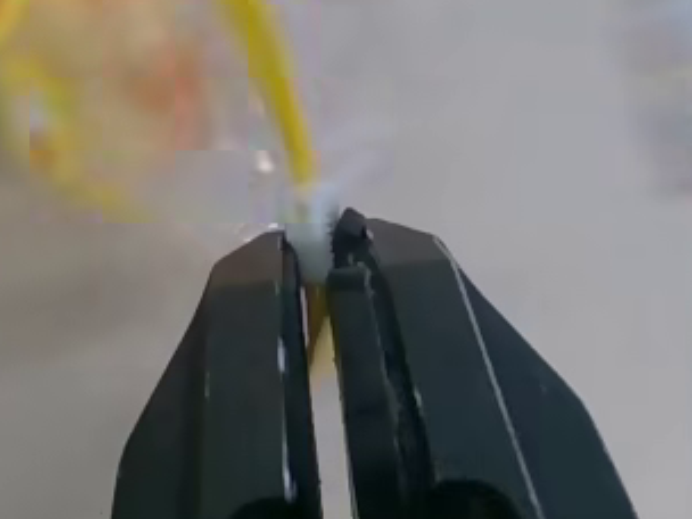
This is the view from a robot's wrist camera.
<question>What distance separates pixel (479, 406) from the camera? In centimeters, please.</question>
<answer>6.9</answer>
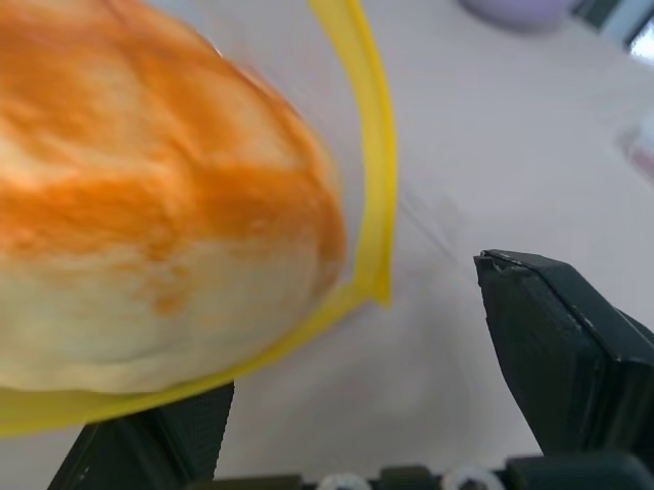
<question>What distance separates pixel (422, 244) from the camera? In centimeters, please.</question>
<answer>14.7</answer>
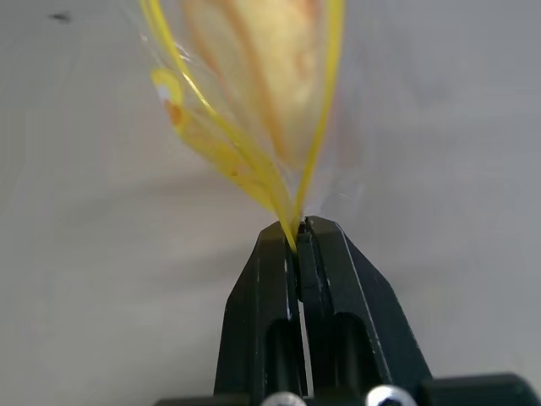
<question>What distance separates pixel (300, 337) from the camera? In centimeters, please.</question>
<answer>6.6</answer>
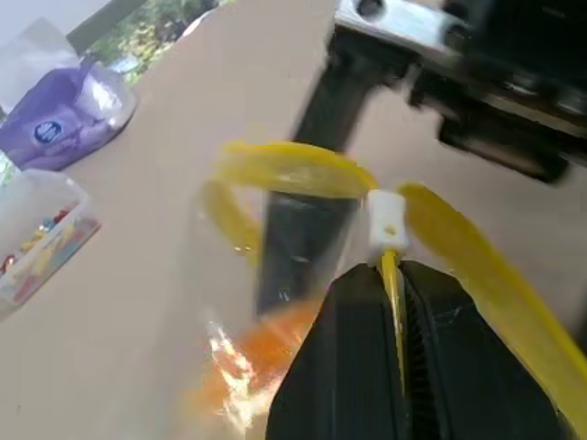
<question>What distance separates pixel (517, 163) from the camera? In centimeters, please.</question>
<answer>14.2</answer>
